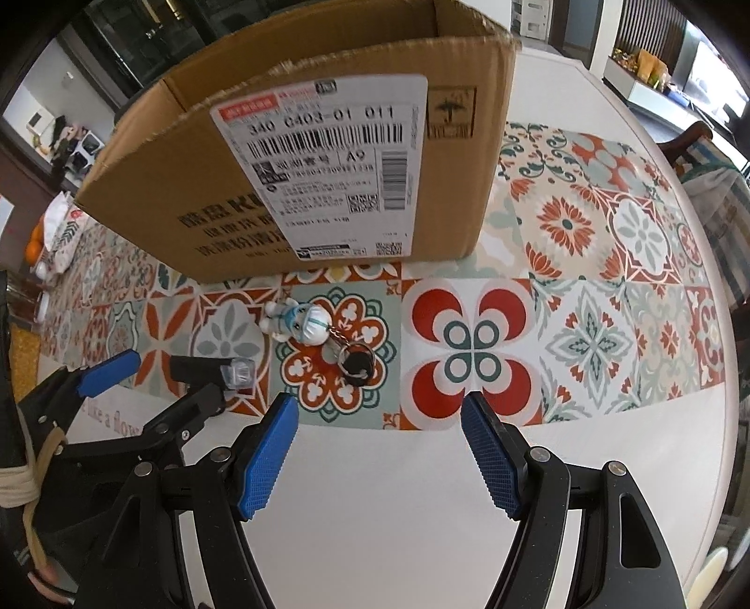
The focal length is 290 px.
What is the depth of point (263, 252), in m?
0.178
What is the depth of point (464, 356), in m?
0.178
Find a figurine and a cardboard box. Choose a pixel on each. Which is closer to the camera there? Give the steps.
Figurine: at (287, 320), depth ≈ 17.6 cm
Cardboard box: at (168, 182), depth ≈ 9.9 cm
Depths: 9.9 < 17.6
Closer to the camera: cardboard box
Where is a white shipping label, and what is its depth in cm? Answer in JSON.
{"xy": [329, 153], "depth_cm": 9.9}
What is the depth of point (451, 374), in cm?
17.6
